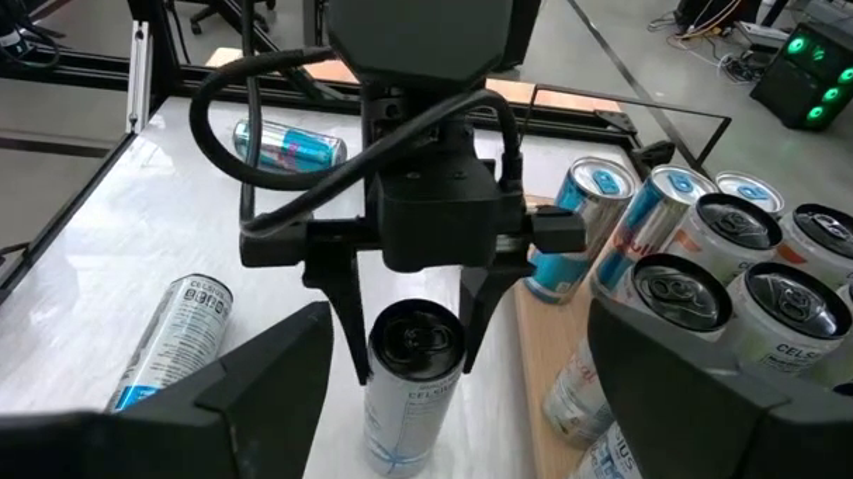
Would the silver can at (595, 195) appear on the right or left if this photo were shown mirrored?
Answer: left
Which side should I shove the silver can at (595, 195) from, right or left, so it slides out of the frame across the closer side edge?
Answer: left
